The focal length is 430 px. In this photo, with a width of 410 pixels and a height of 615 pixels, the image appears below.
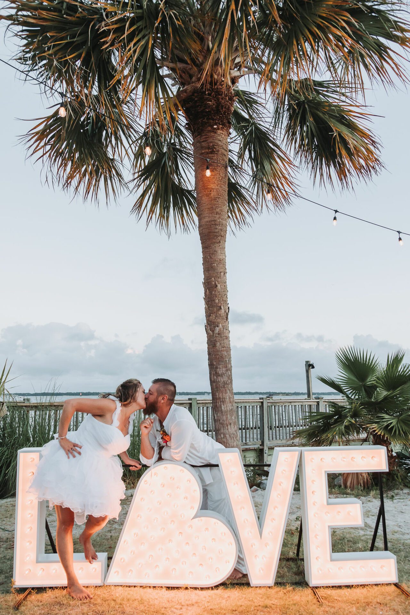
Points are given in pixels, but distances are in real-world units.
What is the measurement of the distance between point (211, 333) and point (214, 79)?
3196 millimetres

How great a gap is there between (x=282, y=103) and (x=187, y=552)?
5299 mm

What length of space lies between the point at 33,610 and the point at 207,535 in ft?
4.14

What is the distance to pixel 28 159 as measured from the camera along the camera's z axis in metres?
5.96

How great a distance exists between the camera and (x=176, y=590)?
321cm

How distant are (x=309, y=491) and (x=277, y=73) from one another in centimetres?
418

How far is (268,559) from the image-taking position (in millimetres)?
3164

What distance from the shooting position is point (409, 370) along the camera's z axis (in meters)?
6.29

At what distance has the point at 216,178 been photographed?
5.51 meters

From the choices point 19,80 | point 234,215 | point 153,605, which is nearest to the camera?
point 153,605

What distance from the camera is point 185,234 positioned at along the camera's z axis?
818 cm

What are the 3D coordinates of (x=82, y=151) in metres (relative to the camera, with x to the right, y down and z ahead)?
(-1.74, -2.21, 6.06)

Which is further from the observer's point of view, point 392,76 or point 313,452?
point 392,76

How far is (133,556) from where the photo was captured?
3.19 metres

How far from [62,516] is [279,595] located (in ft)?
5.44

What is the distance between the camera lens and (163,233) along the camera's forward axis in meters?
8.11

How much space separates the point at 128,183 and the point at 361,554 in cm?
610

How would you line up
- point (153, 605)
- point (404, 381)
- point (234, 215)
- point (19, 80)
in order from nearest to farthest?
1. point (153, 605)
2. point (19, 80)
3. point (404, 381)
4. point (234, 215)

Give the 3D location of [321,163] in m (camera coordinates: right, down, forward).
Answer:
(1.78, -2.20, 6.56)

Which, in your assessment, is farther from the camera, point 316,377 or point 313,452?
point 316,377

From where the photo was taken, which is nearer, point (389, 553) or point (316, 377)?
point (389, 553)

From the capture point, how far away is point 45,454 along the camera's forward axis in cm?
312

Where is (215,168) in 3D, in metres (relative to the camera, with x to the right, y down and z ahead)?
(0.14, -1.79, 5.52)
